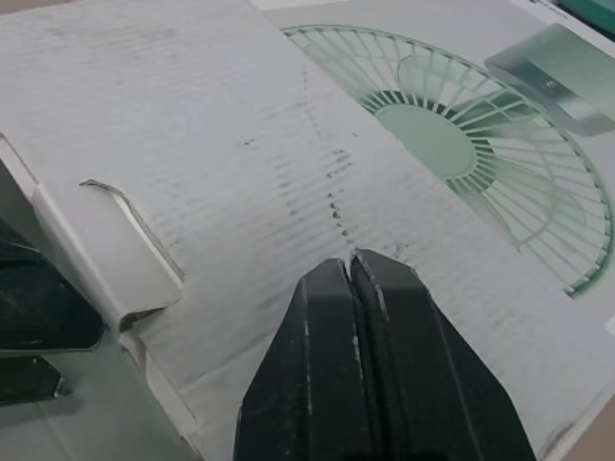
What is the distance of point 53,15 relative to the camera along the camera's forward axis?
140mm

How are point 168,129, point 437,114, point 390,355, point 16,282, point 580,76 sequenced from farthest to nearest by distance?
point 580,76 > point 437,114 > point 168,129 > point 16,282 > point 390,355

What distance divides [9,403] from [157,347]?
0.081 metres

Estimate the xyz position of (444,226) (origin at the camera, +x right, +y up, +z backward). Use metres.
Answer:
(0.030, 0.001, -0.128)

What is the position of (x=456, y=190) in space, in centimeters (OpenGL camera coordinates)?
(3.6, 1.0, -13.9)

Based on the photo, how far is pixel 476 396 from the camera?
0.065 meters

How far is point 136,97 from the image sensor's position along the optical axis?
0.129 meters

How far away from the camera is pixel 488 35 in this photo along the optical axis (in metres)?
0.209

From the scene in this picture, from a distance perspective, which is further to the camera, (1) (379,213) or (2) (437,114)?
(2) (437,114)

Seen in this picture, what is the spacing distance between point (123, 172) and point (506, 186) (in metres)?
0.094

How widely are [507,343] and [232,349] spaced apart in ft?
0.174

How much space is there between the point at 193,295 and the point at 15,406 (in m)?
0.087

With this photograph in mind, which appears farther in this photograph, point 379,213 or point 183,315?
point 379,213

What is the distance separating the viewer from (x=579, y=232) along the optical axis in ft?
0.465

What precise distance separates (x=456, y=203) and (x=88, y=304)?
84mm

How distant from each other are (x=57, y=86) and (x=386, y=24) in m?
0.112

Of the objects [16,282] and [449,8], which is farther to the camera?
[449,8]

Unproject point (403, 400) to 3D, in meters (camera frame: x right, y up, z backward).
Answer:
(0.010, -0.018, -0.062)

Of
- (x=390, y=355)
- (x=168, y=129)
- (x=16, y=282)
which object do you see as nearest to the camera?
(x=390, y=355)

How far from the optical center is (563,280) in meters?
0.127

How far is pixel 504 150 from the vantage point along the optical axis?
0.157 meters

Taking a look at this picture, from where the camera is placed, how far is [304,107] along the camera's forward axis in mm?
144

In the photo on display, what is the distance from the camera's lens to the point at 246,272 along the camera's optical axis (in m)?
0.104
